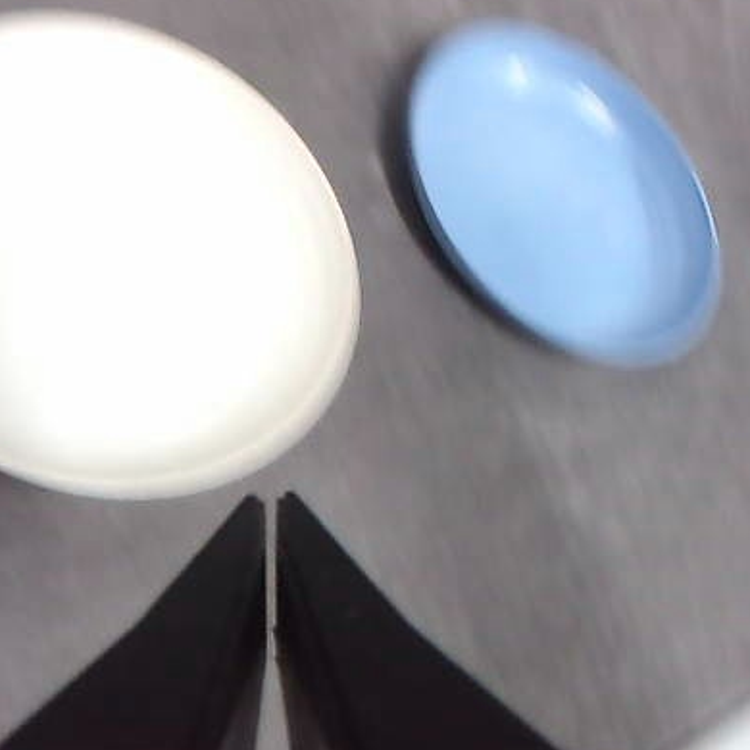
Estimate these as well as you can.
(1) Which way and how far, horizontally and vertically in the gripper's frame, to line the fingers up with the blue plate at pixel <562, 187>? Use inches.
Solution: Right by 6.3 in / down by 1.4 in.
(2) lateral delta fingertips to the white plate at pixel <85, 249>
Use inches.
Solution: Left by 3.0 in.
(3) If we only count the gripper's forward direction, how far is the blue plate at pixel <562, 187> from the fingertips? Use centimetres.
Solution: ~37.5 cm.
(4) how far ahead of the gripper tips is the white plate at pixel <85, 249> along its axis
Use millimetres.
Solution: ~232 mm.
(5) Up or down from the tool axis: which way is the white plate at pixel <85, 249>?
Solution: Down.
